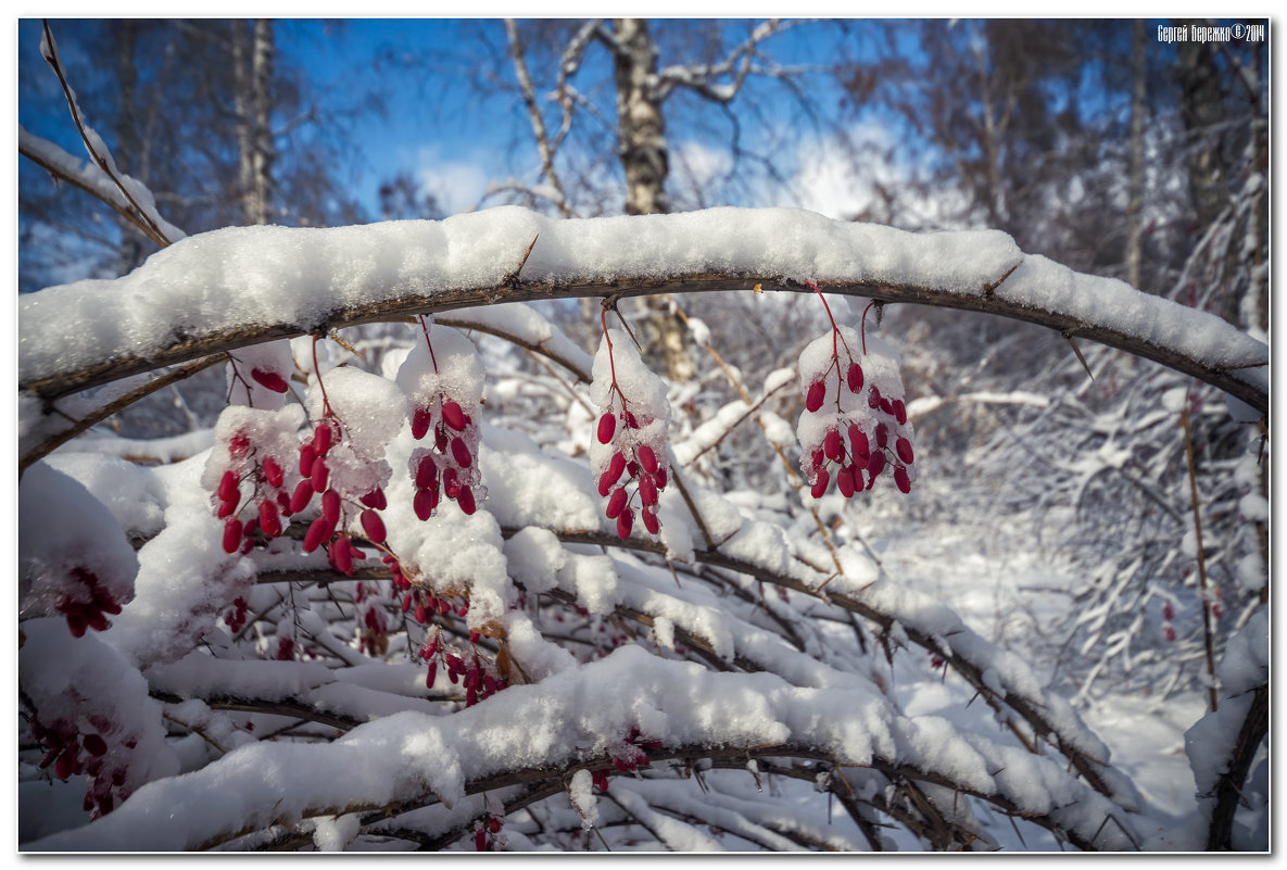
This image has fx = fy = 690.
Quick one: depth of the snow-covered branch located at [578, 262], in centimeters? approx. 21.7 cm
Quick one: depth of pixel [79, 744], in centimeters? approx. 23.5 cm
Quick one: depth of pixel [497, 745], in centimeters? approx. 26.3 cm
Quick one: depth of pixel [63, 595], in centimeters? approx. 20.1 cm
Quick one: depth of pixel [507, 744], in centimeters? approx. 26.4 cm
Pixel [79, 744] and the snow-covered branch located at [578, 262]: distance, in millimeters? approx. 235 mm
